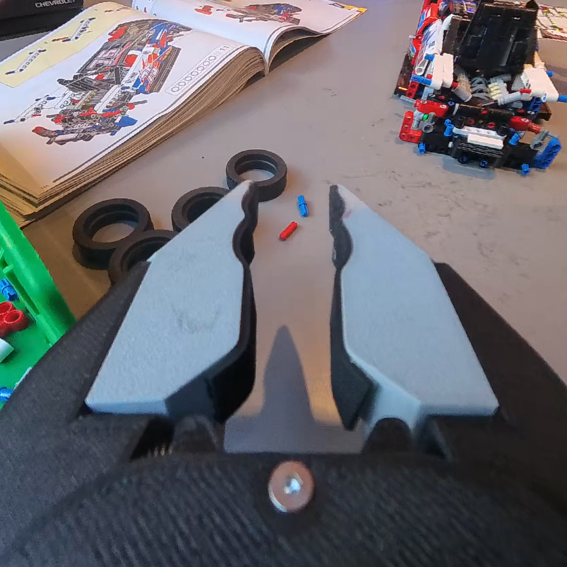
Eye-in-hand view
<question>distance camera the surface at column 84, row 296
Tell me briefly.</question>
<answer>The surface at column 84, row 296 sits about 20.9 centimeters away.</answer>
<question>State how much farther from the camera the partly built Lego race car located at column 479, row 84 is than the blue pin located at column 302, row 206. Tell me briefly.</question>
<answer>The partly built Lego race car located at column 479, row 84 sits 5.1 centimeters further back.</answer>
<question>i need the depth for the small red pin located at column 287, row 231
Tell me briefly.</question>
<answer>The camera is 23.4 centimeters from the small red pin located at column 287, row 231.</answer>
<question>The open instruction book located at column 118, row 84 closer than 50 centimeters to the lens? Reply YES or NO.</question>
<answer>YES</answer>
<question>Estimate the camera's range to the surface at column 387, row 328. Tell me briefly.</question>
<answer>Maybe 7.8 centimeters.</answer>
